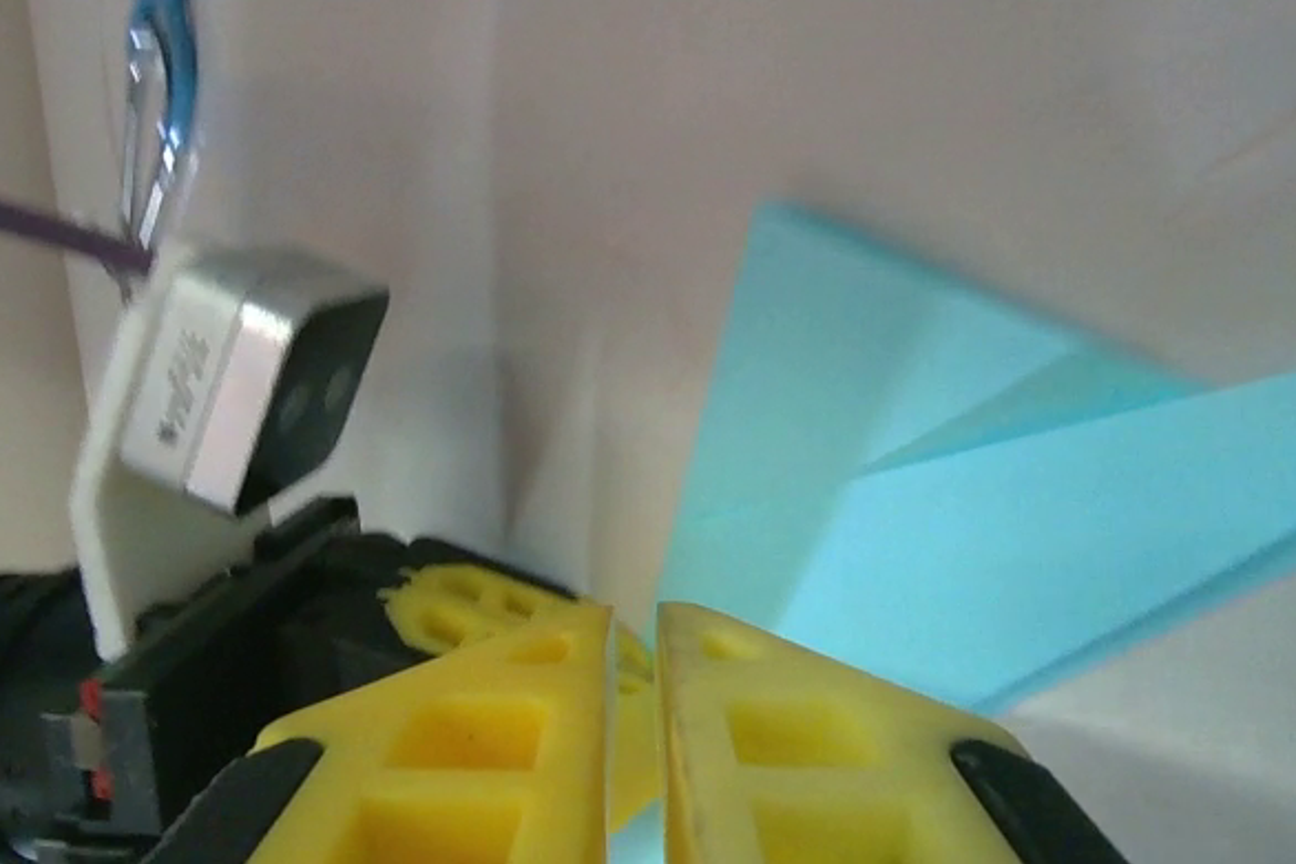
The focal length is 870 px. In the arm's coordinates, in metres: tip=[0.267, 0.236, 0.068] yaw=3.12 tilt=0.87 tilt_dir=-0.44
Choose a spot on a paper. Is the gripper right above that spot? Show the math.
Paper: pixel (963, 493)
Where the gripper would land: (916, 521)
Offset right in the picture ≈ 0.007 m
Offset up in the picture ≈ 0.006 m
Picture right, in the arm's axes = (cos(yaw), sin(yaw)) = (cos(3.12), sin(3.12)) = (-1.000, 0.022)
Picture up, in the arm's axes = (-sin(yaw), cos(yaw)) = (-0.022, -1.000)
Move = offset right × picture right + offset up × picture up = 0.007 × (-1.000, 0.022) + 0.006 × (-0.022, -1.000) = (-0.007, -0.006) m
New position = tip + move = (0.267, 0.236) + (-0.007, -0.006) = (0.260, 0.230) m
Length of the move = √((-0.007)² + (-0.006)²) = 0.009 m
Lined up (within 0.02 m)? 0.009 < 0.02, so yes
